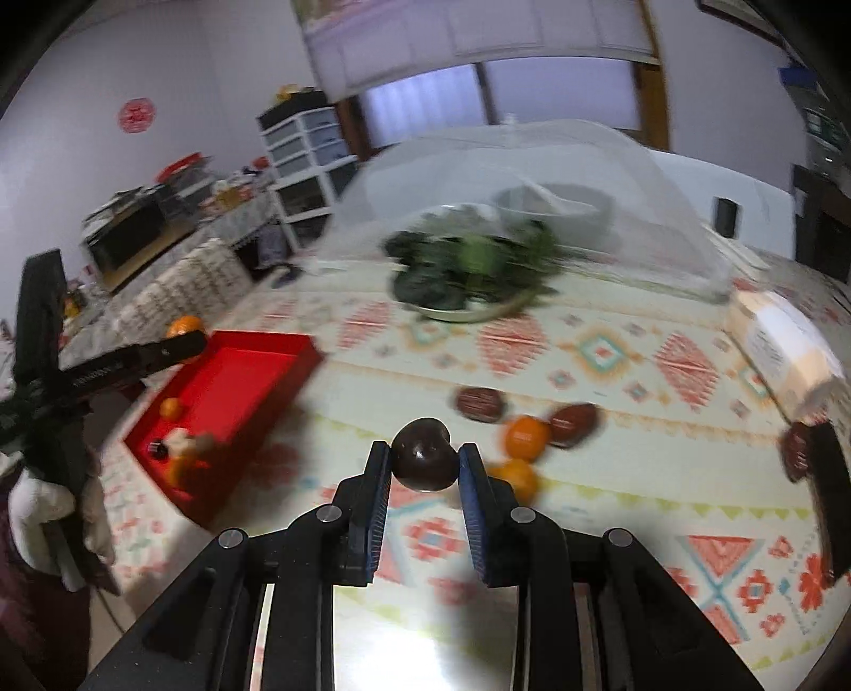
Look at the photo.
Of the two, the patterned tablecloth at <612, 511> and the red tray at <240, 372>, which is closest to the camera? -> the patterned tablecloth
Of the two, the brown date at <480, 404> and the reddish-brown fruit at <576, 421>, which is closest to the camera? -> the reddish-brown fruit
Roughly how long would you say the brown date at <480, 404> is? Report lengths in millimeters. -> ~43 millimeters
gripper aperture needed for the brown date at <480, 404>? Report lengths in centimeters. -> ~2.7 centimeters
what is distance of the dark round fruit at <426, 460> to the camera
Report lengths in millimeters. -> ~112 millimeters
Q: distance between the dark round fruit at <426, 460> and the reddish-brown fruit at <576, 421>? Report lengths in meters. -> ~0.141 meters
